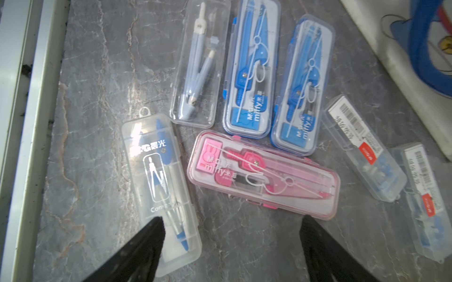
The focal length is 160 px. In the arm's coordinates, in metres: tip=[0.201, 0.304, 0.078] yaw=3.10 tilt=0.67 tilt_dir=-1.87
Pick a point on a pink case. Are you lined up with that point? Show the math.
Pink case: at (264, 175)
Where the gripper would land if lowered straight down: (216, 203)
Error right in the picture ≈ 0.046 m
Error up in the picture ≈ 0.026 m
Picture right, in the arm's axes = (cos(yaw), sin(yaw)) = (cos(3.10), sin(3.10)) = (-0.999, 0.042)
Picture up, in the arm's axes = (-sin(yaw), cos(yaw)) = (-0.042, -0.999)
Move = error right × picture right + error up × picture up = 0.046 × (-0.999, 0.042) + 0.026 × (-0.042, -0.999) = (-0.047, -0.024) m
New position = tip + move = (0.201, 0.304) + (-0.047, -0.024) = (0.154, 0.280) m
Length of the move = √((-0.047)² + (-0.024)²) = 0.053 m
Lined up (within 0.02 m)? 0.053 ≥ 0.02, so no
